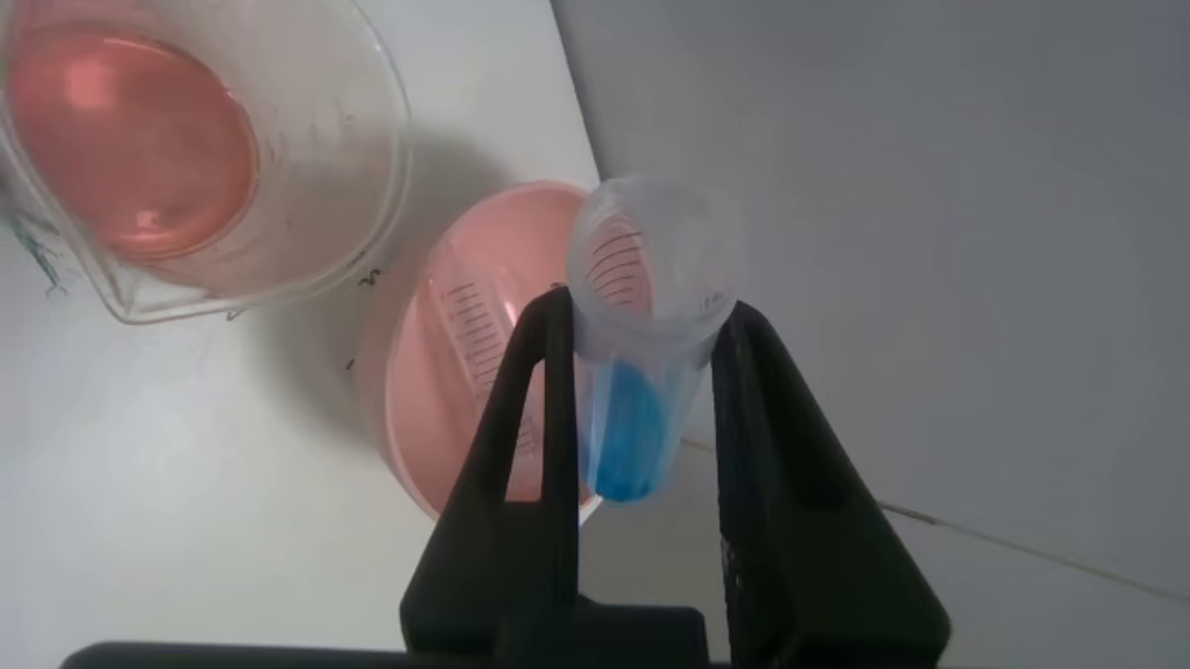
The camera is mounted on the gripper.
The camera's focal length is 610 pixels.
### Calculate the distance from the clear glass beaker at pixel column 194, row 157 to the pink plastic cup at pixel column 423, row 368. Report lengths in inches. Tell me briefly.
About 4.8 inches apart.

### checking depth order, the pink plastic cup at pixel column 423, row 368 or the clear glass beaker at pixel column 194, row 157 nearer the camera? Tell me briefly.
the clear glass beaker

